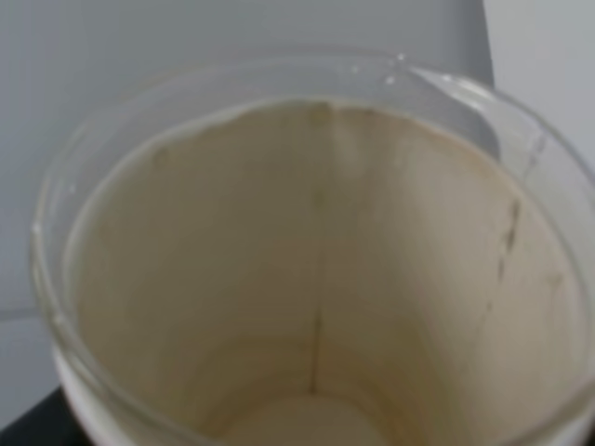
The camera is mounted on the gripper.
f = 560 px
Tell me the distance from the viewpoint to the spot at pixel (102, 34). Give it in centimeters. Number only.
40.0
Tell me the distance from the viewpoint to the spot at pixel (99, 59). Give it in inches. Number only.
15.7
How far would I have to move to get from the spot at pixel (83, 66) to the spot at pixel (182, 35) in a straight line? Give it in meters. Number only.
0.073
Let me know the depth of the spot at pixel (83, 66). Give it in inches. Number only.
15.7
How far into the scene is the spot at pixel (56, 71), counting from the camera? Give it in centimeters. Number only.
39.5
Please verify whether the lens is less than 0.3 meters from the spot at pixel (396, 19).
No.
